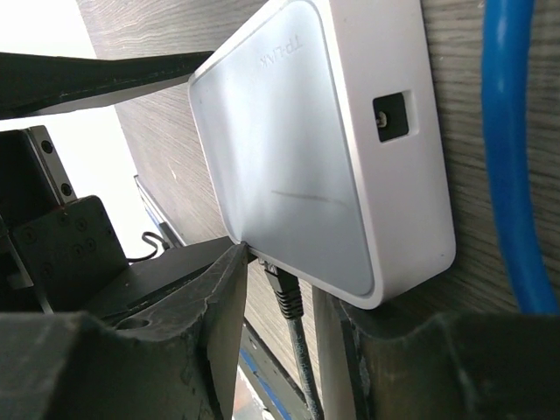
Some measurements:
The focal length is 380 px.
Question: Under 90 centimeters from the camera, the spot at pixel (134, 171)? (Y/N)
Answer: Y

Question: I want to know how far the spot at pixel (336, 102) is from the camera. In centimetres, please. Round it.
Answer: 7

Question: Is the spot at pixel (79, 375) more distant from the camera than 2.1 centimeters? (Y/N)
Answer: Y

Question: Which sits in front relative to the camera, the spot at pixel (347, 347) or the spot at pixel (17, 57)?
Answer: spot at pixel (347, 347)

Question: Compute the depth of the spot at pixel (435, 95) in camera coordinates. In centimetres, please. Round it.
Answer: 8

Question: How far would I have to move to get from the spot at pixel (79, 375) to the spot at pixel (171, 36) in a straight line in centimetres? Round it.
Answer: 22

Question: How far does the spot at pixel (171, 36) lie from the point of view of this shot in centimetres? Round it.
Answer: 22

